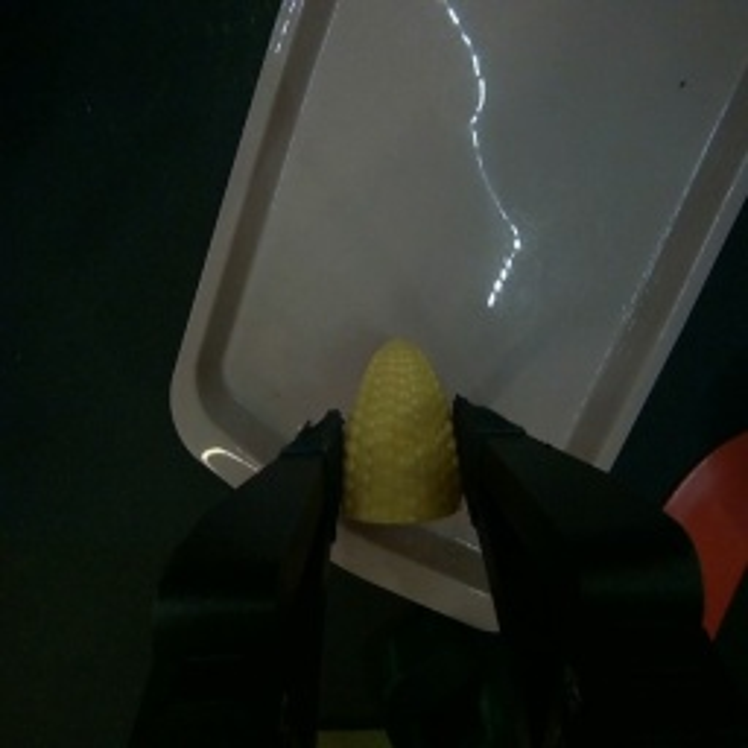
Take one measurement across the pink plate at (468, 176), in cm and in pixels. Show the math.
Actual size ≈ 17.5 cm
Edge pixels: (211, 242), (723, 242)
Apparent size = 723 - 211 = 512 px
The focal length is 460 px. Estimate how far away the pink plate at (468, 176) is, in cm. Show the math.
Distance from the camera = focal length * actual size / apparent size = 460 * 17.5 / 512 = 15.7 cm
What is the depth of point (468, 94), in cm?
15.6
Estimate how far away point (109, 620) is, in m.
0.200
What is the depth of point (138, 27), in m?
0.156
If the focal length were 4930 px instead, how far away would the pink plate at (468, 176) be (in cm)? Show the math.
Distance from the camera = focal length * actual size / apparent size = 4930 * 17.5 / 512 = 168.5 cm
